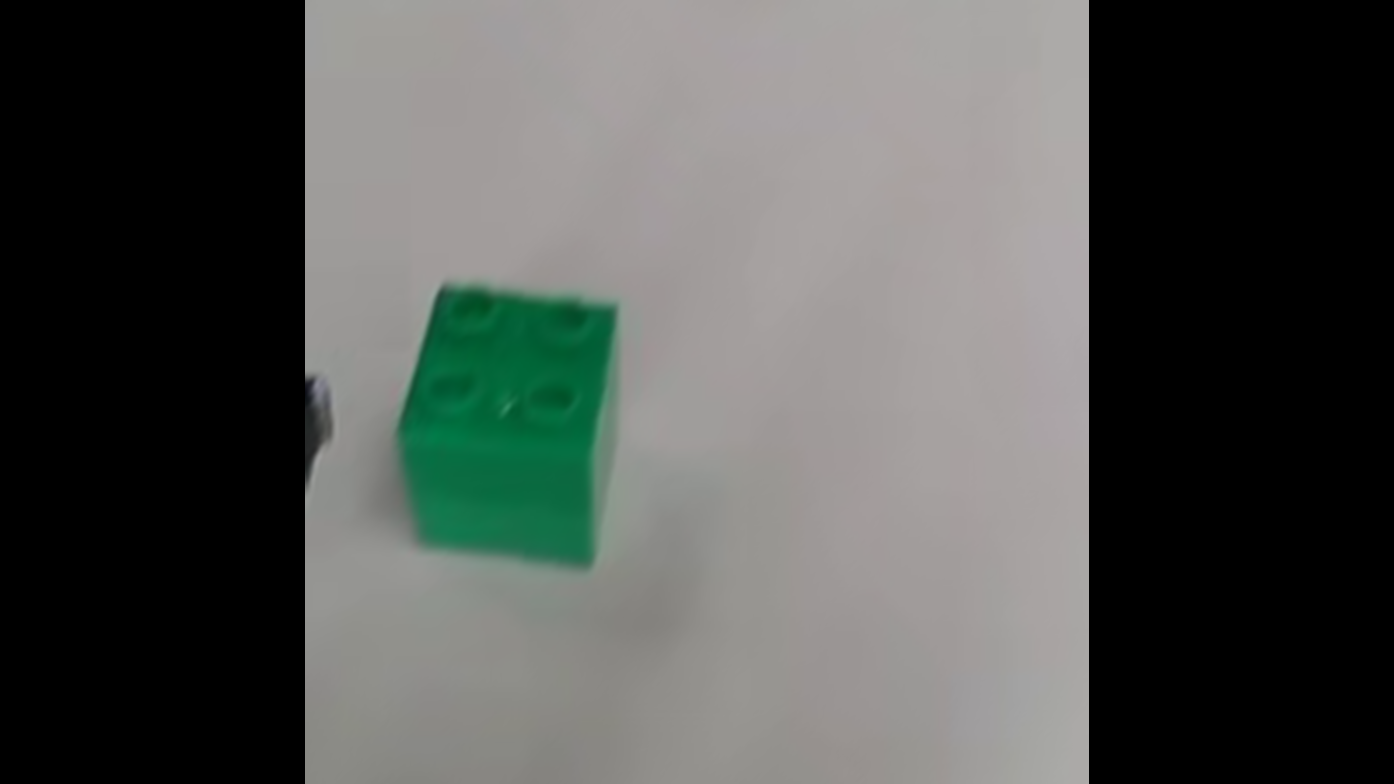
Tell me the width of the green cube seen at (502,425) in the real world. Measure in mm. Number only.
31
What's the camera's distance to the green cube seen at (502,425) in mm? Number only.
210
